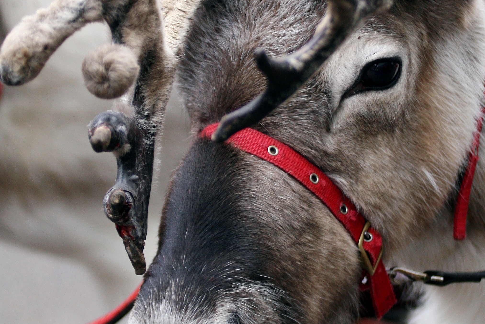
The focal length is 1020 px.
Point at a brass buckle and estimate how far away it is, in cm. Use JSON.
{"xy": [365, 255], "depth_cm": 68.5}
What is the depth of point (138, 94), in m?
0.616
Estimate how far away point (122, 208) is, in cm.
59.6
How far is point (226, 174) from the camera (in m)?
0.653
